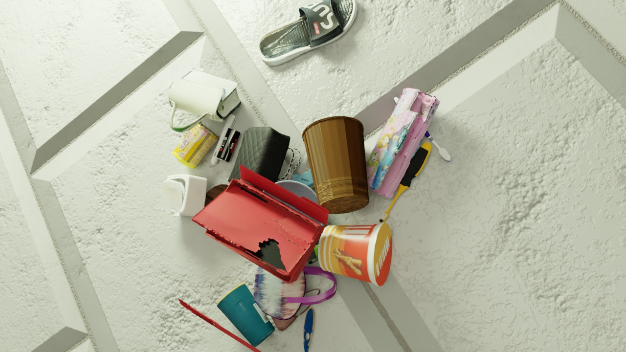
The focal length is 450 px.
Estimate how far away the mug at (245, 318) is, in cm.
97.6
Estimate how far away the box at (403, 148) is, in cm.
93.3
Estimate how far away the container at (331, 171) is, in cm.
92.6
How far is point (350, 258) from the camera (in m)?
0.85
